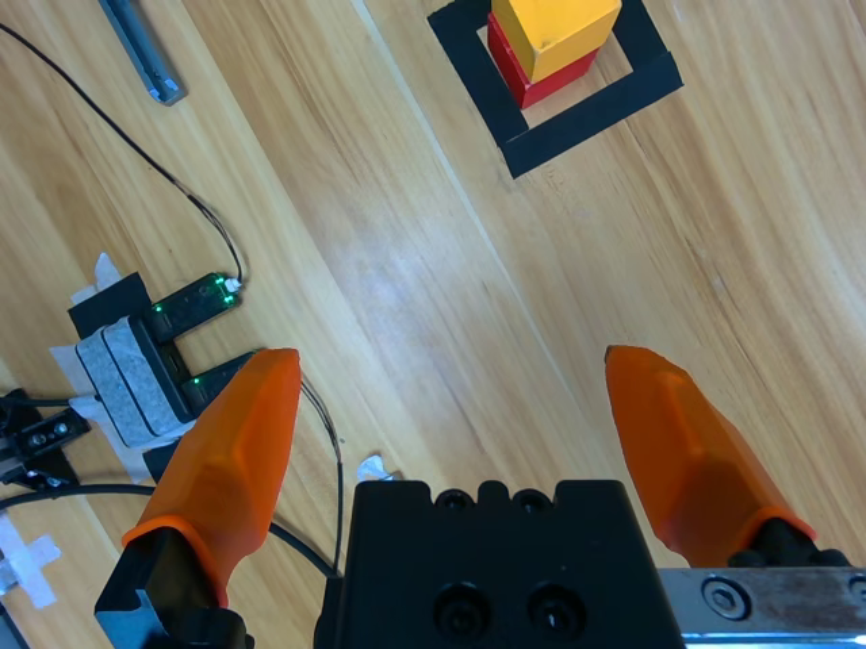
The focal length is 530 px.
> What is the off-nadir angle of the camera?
Roughly 8°
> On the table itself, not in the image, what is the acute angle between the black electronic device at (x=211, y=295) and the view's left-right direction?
Roughly 25°
